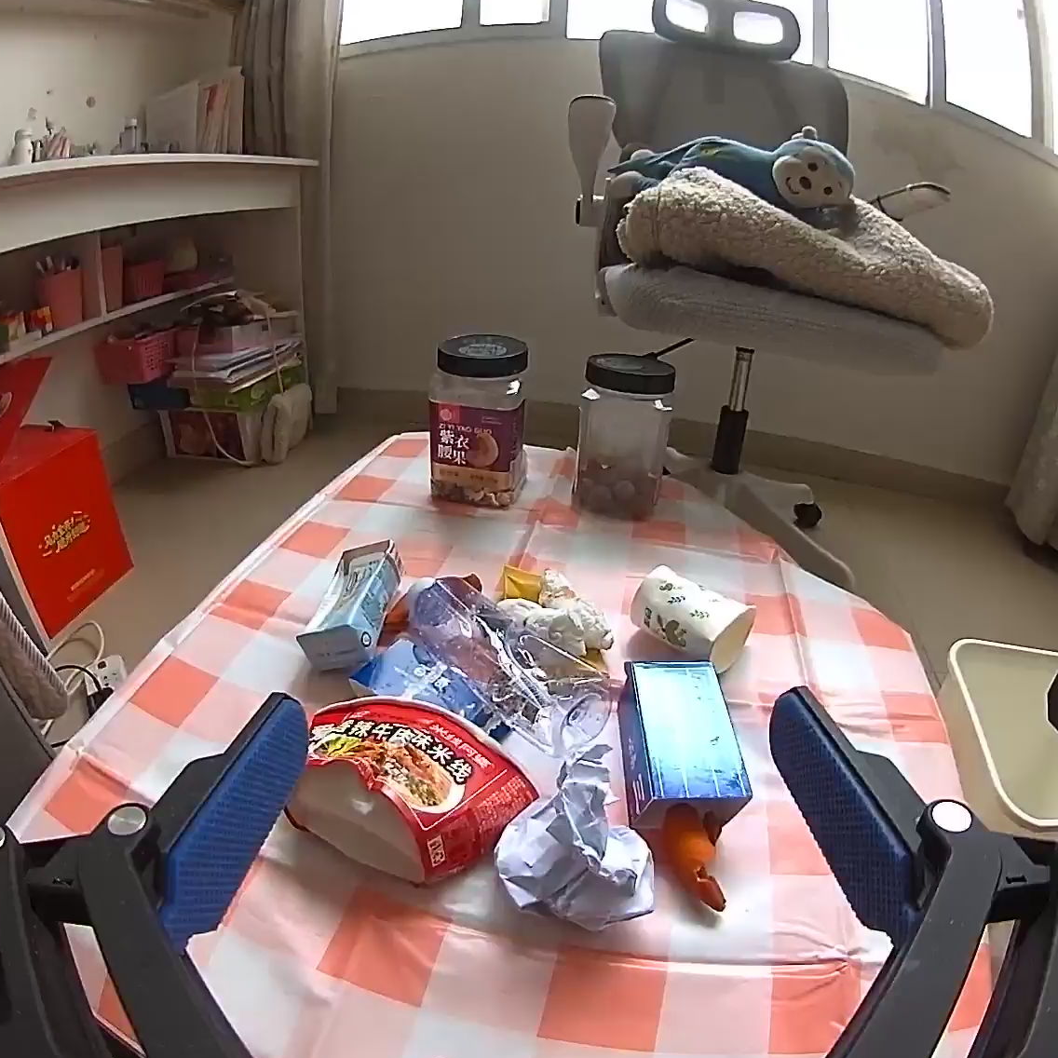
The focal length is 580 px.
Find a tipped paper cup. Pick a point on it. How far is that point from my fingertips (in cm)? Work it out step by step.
Where the fingertips would meet: at (538, 689), depth ≈ 13.1 cm
Tipped paper cup: at (692, 617), depth ≈ 40.1 cm
Forward = object depth - fingertip depth = 40.1 - 13.1 = 27.0 cm
Right of the fingertips ≈ 11.0 cm
Down from the fingertips ≈ 2.1 cm
Straight-line distance = sqrt(forward^2 + right^2 + down^2) = sqrt(27.0^2 + 11.0^2 + 2.1^2) = 29.2 cm
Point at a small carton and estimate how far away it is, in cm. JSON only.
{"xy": [352, 608], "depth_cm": 39.3}
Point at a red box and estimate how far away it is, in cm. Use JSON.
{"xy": [59, 520], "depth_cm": 72.6}
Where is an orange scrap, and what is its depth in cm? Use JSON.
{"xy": [692, 846], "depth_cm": 26.9}
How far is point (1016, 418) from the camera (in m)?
1.22
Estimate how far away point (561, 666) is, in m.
0.36
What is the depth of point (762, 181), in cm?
62.7
